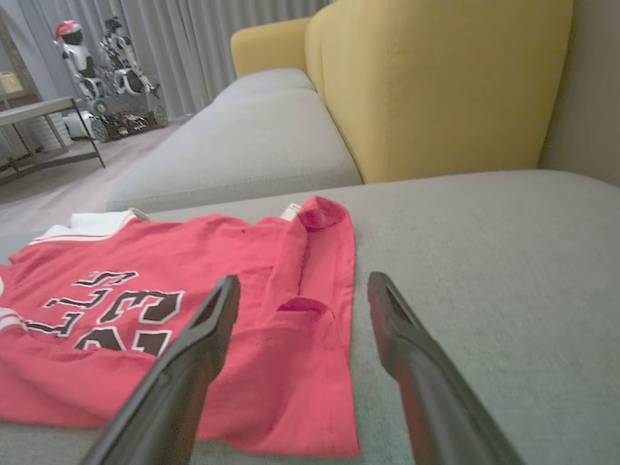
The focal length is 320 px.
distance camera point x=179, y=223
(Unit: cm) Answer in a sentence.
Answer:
Along the camera's viewing axis, point x=179, y=223 is 37.6 cm out.
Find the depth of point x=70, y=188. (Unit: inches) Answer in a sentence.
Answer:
The estimated depth of point x=70, y=188 from the camera is 74.1 in.
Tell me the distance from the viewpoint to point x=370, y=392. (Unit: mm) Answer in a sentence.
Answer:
The camera is separated from point x=370, y=392 by 187 mm.
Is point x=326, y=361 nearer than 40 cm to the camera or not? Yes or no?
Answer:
yes
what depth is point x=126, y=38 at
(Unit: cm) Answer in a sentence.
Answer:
Point x=126, y=38 sits 292.7 cm from the camera.
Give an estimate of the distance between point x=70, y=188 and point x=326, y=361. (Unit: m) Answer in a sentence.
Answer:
A string stretched from point x=70, y=188 to point x=326, y=361 would measure 2.270 m.
